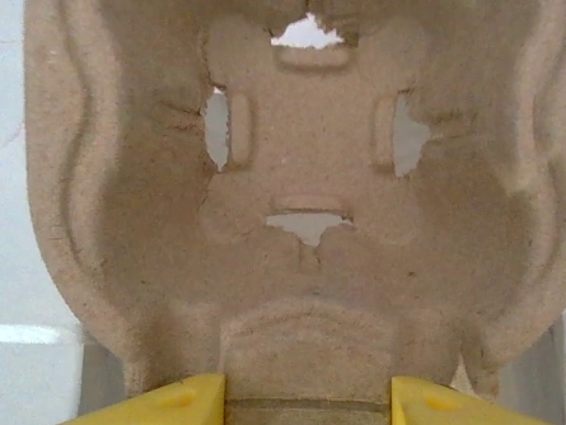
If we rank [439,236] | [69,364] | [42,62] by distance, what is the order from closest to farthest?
1. [42,62]
2. [439,236]
3. [69,364]

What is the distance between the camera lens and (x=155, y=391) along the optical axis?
0.083m

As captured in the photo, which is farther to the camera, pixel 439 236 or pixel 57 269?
pixel 439 236

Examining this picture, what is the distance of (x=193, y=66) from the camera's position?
0.108m

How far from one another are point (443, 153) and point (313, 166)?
2.9 centimetres

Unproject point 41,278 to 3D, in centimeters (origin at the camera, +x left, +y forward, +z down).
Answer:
(19.6, 41.1, 5.3)

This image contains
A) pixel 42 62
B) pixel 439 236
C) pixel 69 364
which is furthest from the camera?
pixel 69 364

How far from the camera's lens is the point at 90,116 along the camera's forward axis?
0.278 feet

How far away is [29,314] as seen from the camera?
403 mm

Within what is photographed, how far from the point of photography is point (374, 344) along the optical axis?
0.085 metres

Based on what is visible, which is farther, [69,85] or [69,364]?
[69,364]

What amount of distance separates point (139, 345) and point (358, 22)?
0.260ft

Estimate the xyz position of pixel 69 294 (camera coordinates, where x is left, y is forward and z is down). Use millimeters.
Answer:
(36, 85, 14)

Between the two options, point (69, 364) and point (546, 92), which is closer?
point (546, 92)

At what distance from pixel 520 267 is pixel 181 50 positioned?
0.256 ft

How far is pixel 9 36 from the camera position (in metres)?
0.488

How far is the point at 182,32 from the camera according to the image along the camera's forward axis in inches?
4.06

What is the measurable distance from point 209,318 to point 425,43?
2.82 inches

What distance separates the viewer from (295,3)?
106 millimetres

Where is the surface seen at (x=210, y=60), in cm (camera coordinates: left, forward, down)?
(1.6, 11.2, -3.4)

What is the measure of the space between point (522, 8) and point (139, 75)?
6.8cm

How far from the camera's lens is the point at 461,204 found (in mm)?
100

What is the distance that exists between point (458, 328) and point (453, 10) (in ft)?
0.201
